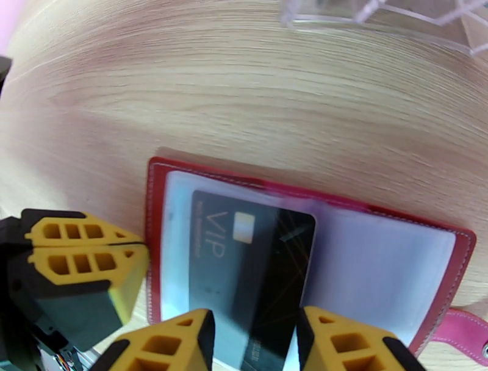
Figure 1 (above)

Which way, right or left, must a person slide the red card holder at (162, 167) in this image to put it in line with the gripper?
right
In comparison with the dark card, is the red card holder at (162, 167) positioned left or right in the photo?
left
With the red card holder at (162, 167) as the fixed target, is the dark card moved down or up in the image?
up
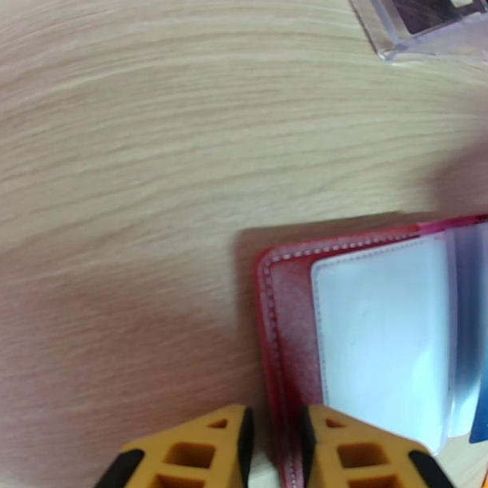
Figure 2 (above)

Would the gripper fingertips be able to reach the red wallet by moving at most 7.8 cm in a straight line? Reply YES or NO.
YES
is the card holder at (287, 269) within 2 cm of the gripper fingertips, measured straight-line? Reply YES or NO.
NO
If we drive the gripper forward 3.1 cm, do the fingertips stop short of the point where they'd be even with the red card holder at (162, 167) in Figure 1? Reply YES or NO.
YES
